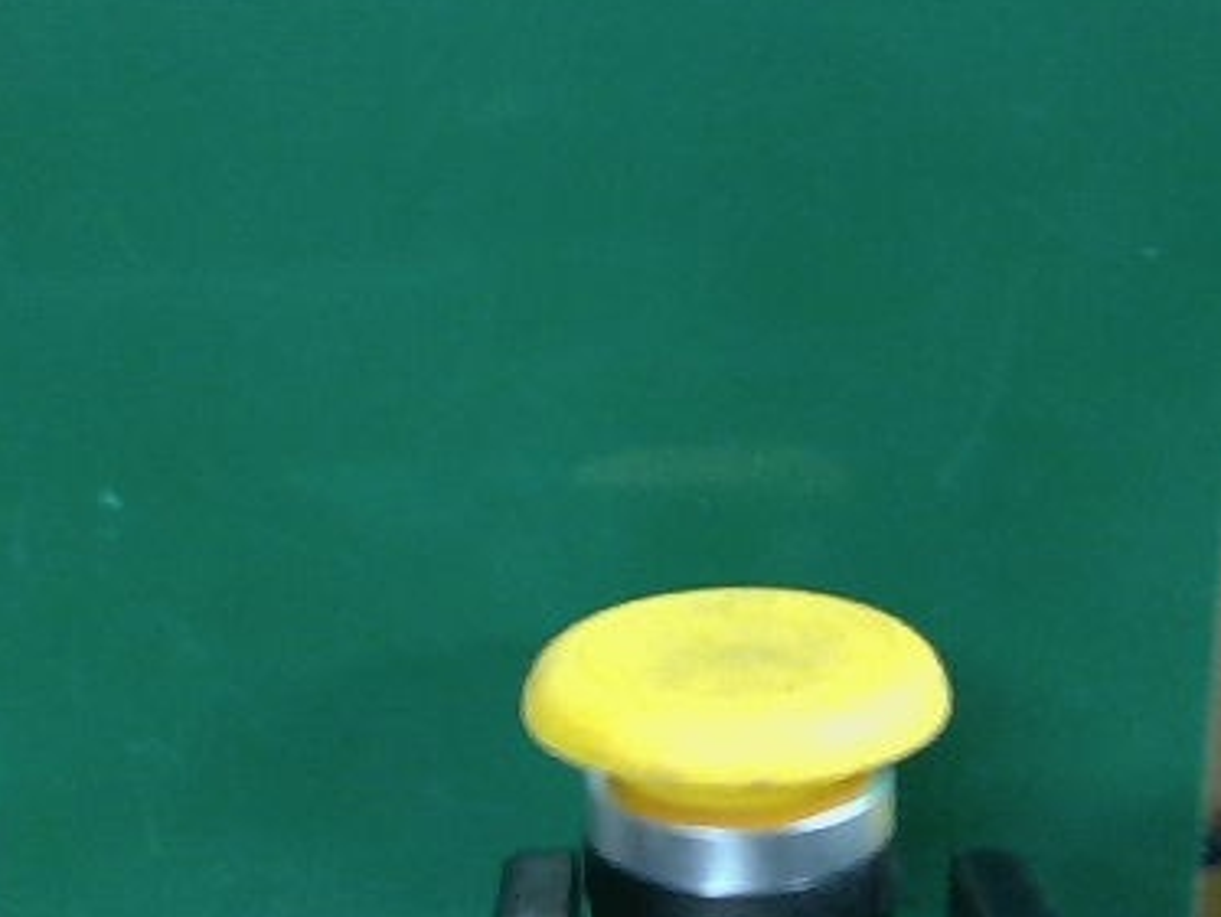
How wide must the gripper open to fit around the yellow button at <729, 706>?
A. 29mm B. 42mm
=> B. 42mm
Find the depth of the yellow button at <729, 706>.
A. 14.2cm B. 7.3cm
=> A. 14.2cm
